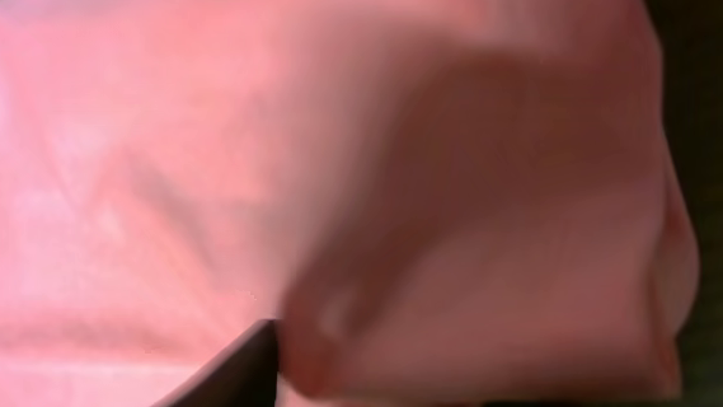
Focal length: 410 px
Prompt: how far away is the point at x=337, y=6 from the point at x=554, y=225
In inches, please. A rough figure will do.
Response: The distance is about 3in.

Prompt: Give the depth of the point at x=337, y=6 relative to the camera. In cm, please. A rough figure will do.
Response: Around 10cm.

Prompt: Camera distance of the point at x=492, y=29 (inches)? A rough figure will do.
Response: Around 3in.

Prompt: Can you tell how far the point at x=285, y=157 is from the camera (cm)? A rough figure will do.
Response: Somewhere near 11cm.

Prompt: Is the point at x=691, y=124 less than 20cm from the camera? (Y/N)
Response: Y

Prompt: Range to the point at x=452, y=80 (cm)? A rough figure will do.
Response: About 9cm from the camera.

